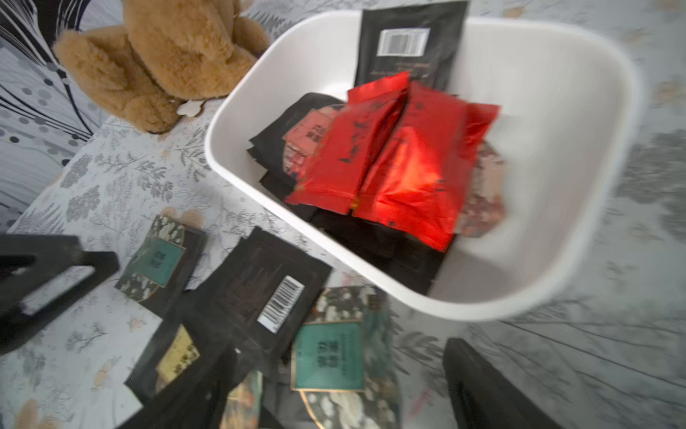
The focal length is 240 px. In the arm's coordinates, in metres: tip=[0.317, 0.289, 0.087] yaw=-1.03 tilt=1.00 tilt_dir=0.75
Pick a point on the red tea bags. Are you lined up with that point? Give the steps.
Red tea bags: at (408, 174)
Where the gripper would land if it went straight down: (373, 354)
Gap right in the picture ~ 0.035 m
Gap up in the picture ~ 0.077 m
Picture right, in the arm's axes = (cos(yaw), sin(yaw)) = (cos(-1.03), sin(-1.03)) = (0.515, -0.857)
Picture up, in the arm's axes = (-sin(yaw), cos(yaw)) = (0.857, 0.515)
Move = gap right * picture right + gap up * picture up = 0.035 * (0.515, -0.857) + 0.077 * (0.857, 0.515) = (0.084, 0.010) m
New position = tip + move = (0.317, 0.289) + (0.084, 0.010) = (0.401, 0.299) m
Distance to move = sqrt(0.084**2 + 0.010**2) = 0.085 m
Lined up (within 0.02 m)? 0.085 >= 0.02, so no
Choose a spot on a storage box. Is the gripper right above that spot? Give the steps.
Storage box: at (608, 111)
Where the gripper would land if it went straight down: (373, 354)
Gap right in the picture ~ 0.127 m
Gap up in the picture ~ 0.094 m
Picture right, in the arm's axes = (cos(yaw), sin(yaw)) = (cos(-1.03), sin(-1.03)) = (0.515, -0.857)
Picture up, in the arm's axes = (-sin(yaw), cos(yaw)) = (0.857, 0.515)
Move = gap right * picture right + gap up * picture up = 0.127 * (0.515, -0.857) + 0.094 * (0.857, 0.515) = (0.146, -0.060) m
New position = tip + move = (0.317, 0.289) + (0.146, -0.060) = (0.463, 0.229) m
Distance to move = sqrt(0.146**2 + (-0.060)**2) = 0.158 m
Lined up (within 0.02 m)? 0.158 >= 0.02, so no
